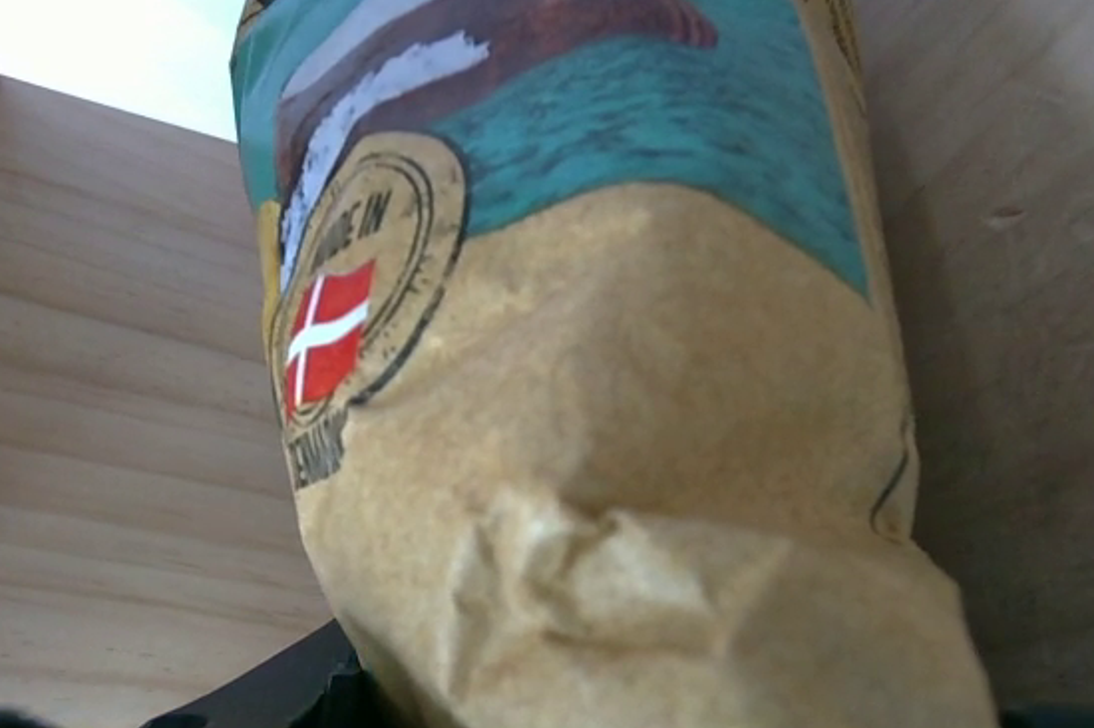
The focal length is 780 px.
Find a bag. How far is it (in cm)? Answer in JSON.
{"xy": [629, 492], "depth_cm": 6.4}
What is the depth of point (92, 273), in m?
0.225
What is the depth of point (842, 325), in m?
0.077
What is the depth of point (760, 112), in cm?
8.2
